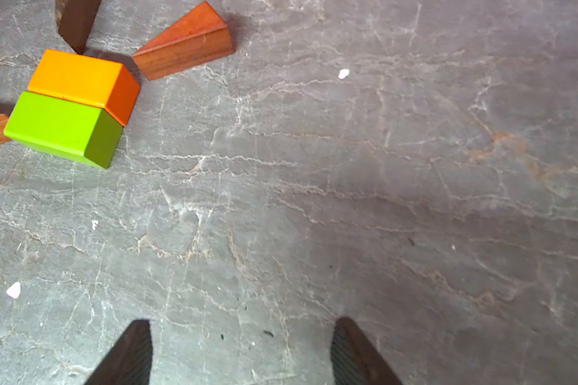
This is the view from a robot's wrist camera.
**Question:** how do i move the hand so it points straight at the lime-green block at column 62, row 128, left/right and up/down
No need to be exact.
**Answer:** 11 cm left, then 0 cm up

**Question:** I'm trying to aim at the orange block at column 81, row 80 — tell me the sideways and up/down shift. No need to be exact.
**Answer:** 10 cm left, then 2 cm up

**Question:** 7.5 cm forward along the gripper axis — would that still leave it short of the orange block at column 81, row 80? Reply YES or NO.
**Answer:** YES

